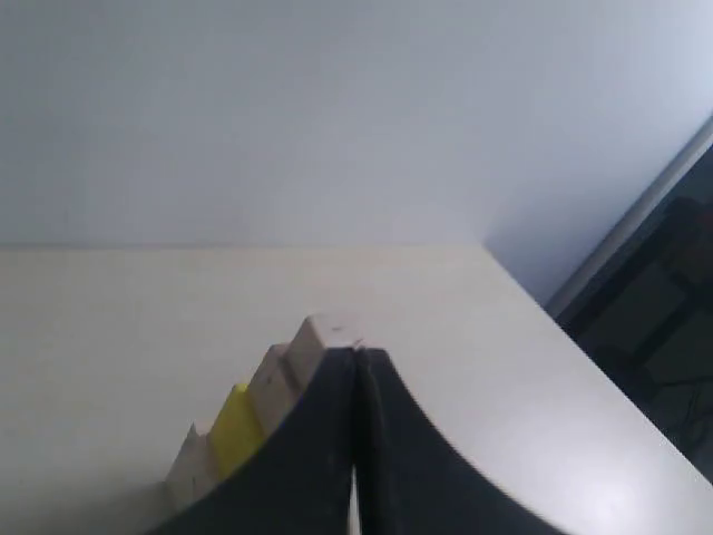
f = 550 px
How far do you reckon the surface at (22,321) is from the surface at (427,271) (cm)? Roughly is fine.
61 cm.
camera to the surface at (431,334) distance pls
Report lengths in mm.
808 mm.
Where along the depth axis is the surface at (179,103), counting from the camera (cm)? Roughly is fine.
56 cm.
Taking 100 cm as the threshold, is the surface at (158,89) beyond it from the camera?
No.
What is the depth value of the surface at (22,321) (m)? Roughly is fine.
0.52 m.
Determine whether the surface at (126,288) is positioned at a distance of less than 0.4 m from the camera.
No.
